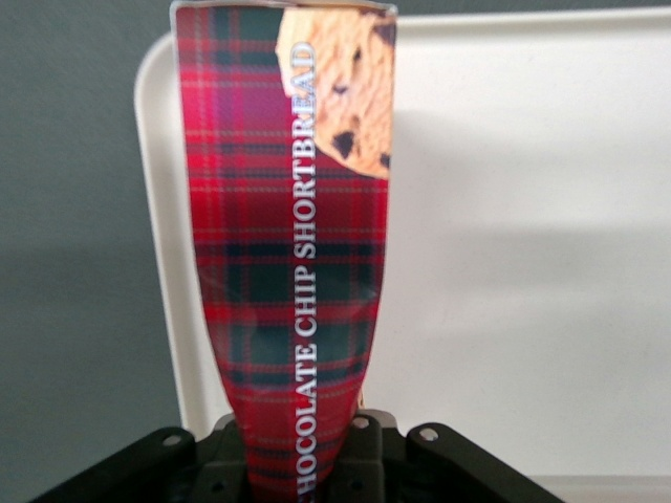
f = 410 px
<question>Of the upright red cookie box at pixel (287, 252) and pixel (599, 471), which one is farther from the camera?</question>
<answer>Pixel (599, 471)</answer>
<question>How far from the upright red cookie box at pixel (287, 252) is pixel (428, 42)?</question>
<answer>158 mm</answer>
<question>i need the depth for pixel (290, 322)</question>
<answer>76 mm</answer>
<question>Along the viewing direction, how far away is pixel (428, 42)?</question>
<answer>186 mm</answer>
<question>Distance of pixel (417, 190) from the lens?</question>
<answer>204 mm</answer>
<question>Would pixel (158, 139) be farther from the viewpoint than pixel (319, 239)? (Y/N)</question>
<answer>Y</answer>
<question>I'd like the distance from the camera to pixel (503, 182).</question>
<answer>202 mm</answer>
